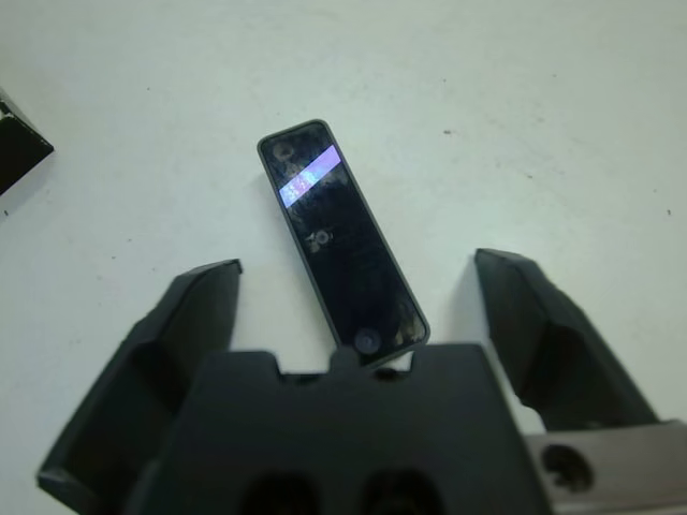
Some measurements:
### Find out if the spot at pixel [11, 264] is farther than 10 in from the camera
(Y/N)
N.

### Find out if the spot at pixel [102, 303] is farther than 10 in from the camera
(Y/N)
N.

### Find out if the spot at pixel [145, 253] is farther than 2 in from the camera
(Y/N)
Y.

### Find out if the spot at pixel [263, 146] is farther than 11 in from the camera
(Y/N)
N.

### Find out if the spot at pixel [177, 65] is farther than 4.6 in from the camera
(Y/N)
Y.

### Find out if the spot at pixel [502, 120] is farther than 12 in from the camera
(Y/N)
N.

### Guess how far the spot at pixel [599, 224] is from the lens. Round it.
The spot at pixel [599, 224] sits about 5 in away.

